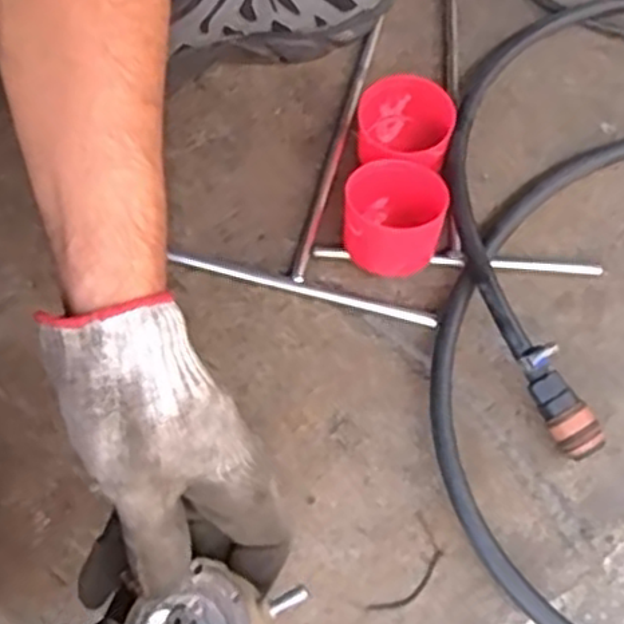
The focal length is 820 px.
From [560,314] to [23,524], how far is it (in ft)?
1.214

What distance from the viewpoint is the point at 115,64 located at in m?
0.336

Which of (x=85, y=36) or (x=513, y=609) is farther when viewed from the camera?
(x=513, y=609)

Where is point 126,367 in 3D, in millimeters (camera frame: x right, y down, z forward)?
(-75, 22, 335)

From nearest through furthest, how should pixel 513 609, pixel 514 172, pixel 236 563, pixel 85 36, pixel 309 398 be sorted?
pixel 85 36 < pixel 236 563 < pixel 513 609 < pixel 309 398 < pixel 514 172

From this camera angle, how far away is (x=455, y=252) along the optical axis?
0.567 m

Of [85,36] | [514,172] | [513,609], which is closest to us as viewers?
[85,36]

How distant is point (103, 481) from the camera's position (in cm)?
33.1

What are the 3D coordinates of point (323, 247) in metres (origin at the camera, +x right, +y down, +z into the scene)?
(0.008, -0.046, 0.575)

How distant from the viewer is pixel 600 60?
2.150ft

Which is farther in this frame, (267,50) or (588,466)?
(267,50)

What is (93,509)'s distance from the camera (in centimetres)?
50.5

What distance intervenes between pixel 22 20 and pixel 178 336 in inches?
5.89

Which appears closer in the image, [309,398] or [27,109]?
[27,109]

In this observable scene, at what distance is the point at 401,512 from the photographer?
1.658 feet

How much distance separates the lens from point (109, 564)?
1.254 feet

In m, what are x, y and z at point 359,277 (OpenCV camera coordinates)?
(0.033, -0.024, 0.567)

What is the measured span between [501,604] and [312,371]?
178 millimetres

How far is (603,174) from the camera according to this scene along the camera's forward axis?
0.608 meters

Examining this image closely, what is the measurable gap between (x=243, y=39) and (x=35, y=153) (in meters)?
0.301

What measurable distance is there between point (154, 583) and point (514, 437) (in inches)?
10.42

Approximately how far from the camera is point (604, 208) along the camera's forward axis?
23.62 inches

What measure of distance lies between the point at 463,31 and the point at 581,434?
0.344 metres
